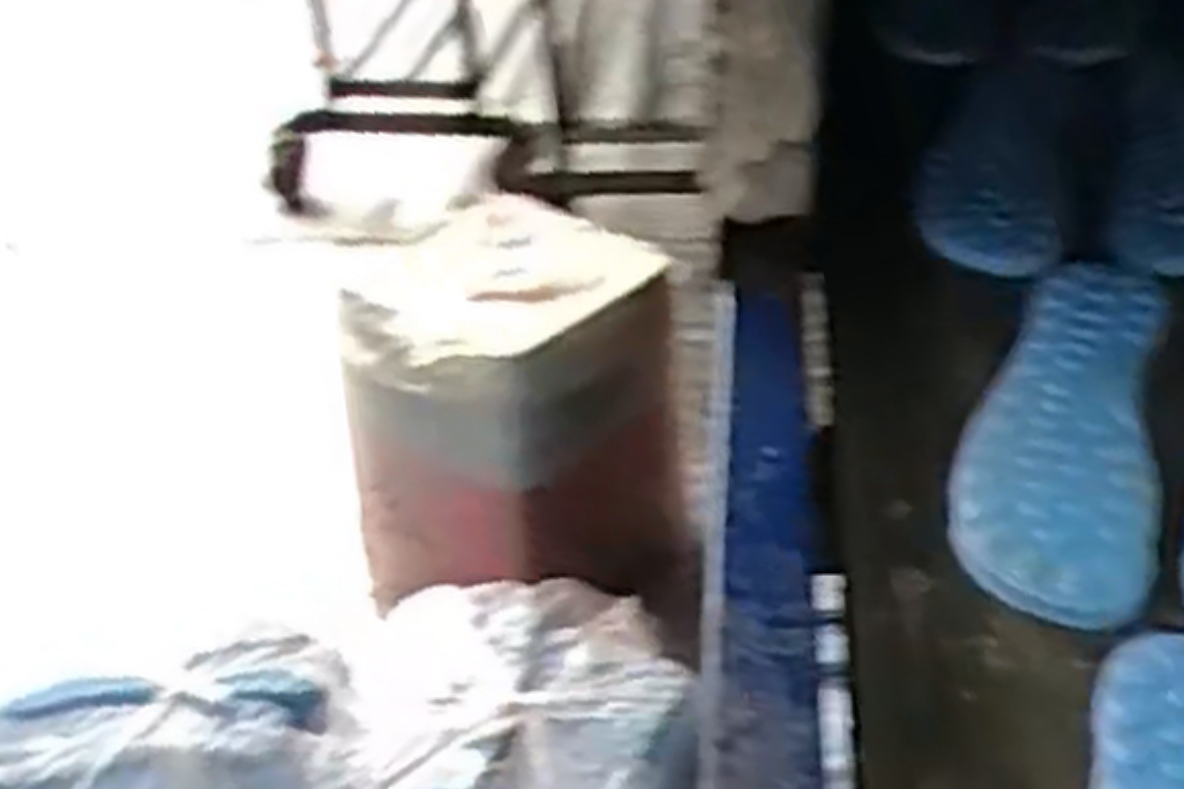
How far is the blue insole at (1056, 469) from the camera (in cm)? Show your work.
Endpoints: (1072, 262), (1063, 626)
Physical span ≈ 16.3 cm
Span in the image = √((1072 - 1063)² + (626 - 262)²) = 364 px
Focal length ≈ 1560 px
Distance = focal length × physical span / span in the image = 1560 × 16.3 / 364 = 69.9 cm
